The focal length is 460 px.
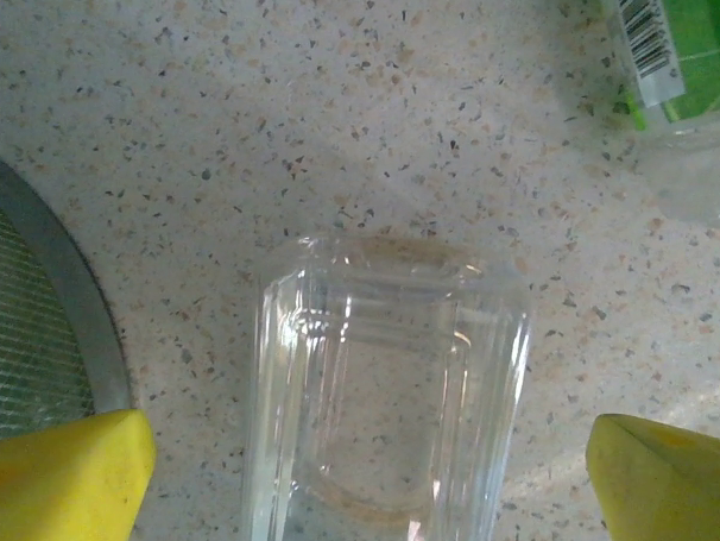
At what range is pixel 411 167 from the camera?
13.4 cm

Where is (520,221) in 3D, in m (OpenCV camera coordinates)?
(0.046, -0.014, 0.131)

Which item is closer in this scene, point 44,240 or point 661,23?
point 661,23

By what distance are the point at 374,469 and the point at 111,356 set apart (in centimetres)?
9.8

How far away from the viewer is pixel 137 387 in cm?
16.7

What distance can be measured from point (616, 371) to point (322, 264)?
0.092 metres

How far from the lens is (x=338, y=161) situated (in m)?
0.138

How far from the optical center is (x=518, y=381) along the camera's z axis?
0.458 feet

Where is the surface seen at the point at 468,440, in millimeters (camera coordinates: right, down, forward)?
(35, 54, 147)

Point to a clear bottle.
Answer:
(386, 397)

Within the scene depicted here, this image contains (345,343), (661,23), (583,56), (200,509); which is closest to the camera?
(661,23)

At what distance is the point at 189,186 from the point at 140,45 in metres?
0.045

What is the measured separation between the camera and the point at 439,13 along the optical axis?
12.4cm

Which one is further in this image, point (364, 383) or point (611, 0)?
point (364, 383)

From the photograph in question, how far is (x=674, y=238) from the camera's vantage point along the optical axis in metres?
0.124

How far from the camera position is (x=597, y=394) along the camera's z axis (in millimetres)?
136

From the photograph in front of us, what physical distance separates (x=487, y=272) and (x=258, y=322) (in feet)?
0.245

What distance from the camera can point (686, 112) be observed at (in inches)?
3.30
